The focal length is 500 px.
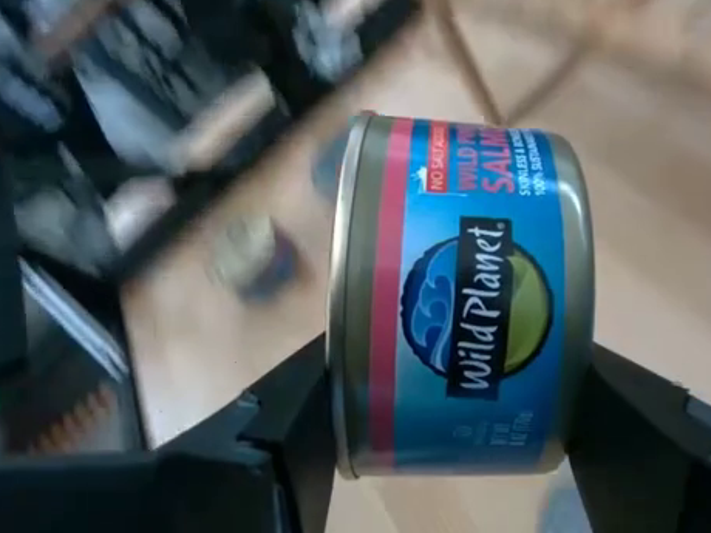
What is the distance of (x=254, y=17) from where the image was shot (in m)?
0.54

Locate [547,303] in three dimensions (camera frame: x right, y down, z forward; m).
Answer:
(0.031, 0.006, 0.079)

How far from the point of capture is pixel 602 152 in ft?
1.23

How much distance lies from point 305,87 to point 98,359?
0.41 meters

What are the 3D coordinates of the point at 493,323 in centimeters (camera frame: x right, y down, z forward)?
(2.2, 0.9, 7.9)

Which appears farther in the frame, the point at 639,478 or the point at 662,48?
the point at 662,48

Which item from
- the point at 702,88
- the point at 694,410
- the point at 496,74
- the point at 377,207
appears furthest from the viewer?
the point at 496,74

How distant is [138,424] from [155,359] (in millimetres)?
71

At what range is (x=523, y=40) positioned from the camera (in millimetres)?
473

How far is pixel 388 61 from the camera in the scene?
1.921 ft

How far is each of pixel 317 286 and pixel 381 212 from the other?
405mm

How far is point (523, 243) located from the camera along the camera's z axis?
0.08 m

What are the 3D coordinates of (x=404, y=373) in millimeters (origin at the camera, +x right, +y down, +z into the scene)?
(8, 17, 81)

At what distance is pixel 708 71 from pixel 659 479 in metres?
0.41

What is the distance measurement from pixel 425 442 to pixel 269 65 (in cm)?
57.1

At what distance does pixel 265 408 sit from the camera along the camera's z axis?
72 mm

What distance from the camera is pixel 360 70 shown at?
0.61m

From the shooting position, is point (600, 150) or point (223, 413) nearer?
point (223, 413)

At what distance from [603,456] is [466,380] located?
24 millimetres

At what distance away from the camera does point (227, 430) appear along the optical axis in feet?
0.22

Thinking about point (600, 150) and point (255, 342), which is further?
point (255, 342)

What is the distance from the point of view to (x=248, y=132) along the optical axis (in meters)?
0.64

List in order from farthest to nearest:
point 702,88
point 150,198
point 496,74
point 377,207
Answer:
point 150,198 > point 496,74 > point 702,88 > point 377,207
